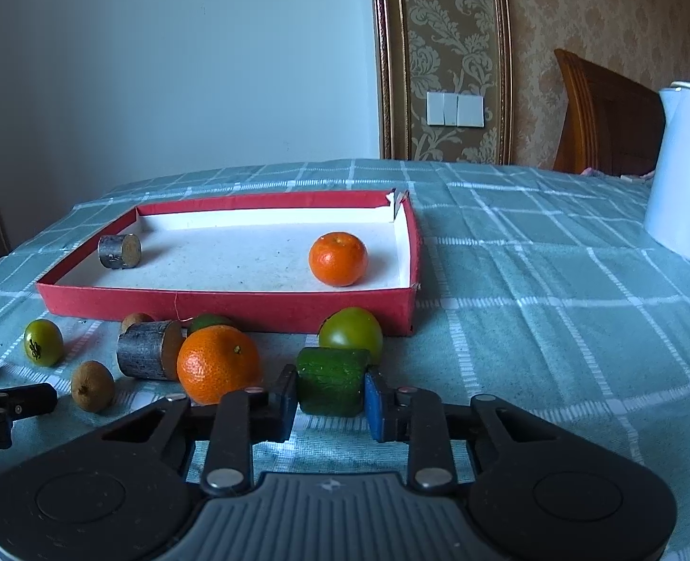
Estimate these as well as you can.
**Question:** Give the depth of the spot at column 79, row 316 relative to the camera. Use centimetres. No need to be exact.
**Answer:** Maybe 24 centimetres.

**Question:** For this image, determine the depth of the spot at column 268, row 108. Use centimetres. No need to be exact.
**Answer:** 83 centimetres or so.

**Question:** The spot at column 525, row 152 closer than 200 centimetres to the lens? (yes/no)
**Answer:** Yes.

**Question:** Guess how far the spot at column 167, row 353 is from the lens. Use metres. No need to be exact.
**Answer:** The spot at column 167, row 353 sits about 0.17 metres away.

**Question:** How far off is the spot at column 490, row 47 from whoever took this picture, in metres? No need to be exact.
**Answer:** The depth is 0.77 metres.

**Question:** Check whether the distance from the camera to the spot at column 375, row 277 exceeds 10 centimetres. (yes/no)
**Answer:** Yes.

